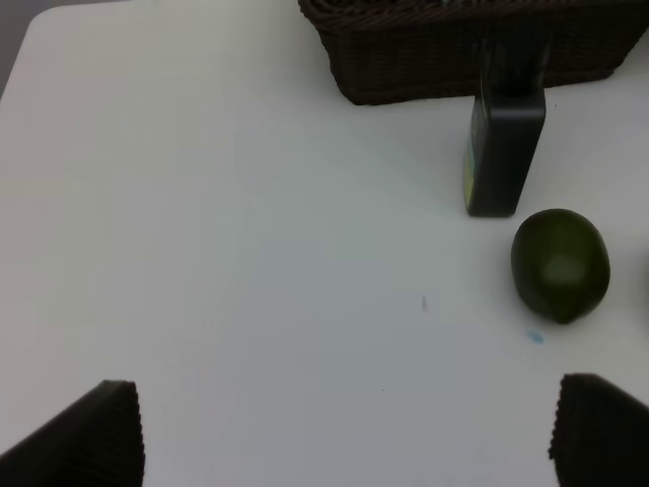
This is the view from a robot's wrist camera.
**If y counts upward from the bottom of the image, does min(y of the bottle near (508,119), y of the green fruit near (560,256)) equal the y of the bottle near (508,119)?**
No.

**Which way, left or right, would I slide the gripper in a photo edit to move it toward the bottle near (508,119)?**
Right.

